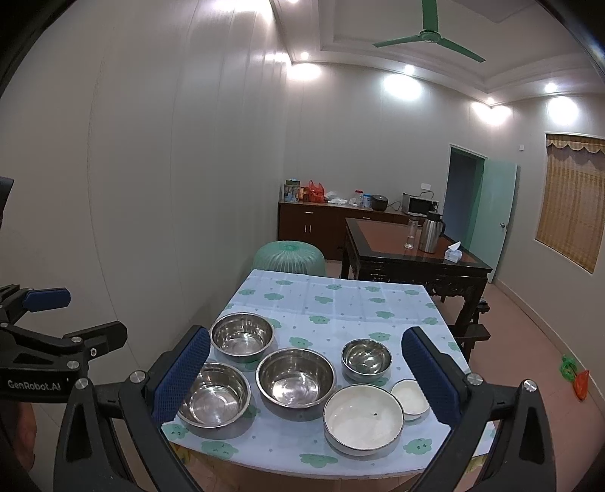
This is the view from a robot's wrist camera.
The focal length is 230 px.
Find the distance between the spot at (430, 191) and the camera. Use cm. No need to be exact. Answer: 310
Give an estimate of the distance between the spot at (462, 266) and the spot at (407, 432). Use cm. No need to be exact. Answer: 116
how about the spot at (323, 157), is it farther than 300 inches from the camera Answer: No.
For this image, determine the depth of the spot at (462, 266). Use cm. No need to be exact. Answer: 118
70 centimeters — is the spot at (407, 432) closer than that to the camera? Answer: Yes.
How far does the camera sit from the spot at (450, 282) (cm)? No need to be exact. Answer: 122
